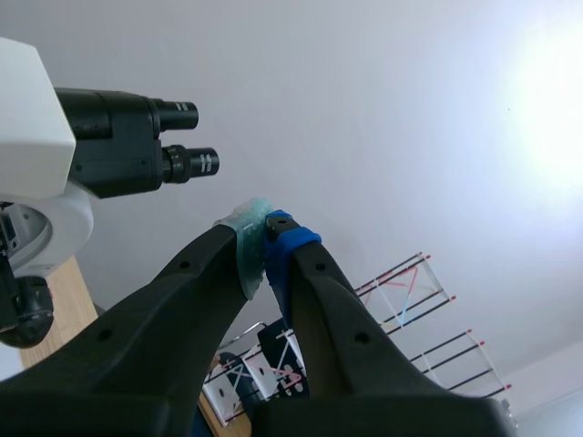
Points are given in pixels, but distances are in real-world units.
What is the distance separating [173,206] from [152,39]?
52.6cm

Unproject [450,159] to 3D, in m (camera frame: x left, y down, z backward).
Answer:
(-0.549, -0.204, -1.273)

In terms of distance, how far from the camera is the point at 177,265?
0.295ft

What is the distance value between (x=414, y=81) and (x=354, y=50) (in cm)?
22.2

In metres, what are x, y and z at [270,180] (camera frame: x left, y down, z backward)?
(0.094, -0.124, -1.233)

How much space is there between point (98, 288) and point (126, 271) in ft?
0.466

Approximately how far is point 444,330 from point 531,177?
0.797 m

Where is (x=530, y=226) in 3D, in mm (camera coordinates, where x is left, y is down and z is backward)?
(-965, 40, -1458)

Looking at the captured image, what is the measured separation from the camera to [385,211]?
1.342 metres

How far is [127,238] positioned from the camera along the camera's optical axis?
1.285 m

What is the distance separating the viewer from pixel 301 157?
3.947ft

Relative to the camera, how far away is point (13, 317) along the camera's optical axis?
0.301 m

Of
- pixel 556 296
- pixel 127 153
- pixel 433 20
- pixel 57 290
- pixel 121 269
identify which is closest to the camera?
pixel 127 153

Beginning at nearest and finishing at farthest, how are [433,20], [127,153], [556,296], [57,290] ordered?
[127,153]
[57,290]
[433,20]
[556,296]

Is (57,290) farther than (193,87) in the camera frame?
No

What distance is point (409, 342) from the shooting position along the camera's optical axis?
5.602 feet

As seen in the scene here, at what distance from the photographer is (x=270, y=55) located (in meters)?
1.051

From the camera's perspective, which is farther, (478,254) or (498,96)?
(478,254)

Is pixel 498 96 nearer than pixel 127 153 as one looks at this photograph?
No

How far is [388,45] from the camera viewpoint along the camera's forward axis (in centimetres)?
107.2

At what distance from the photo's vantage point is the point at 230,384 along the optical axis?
1.283 metres

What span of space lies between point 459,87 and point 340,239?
2.192 ft

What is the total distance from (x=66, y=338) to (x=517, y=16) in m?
1.412
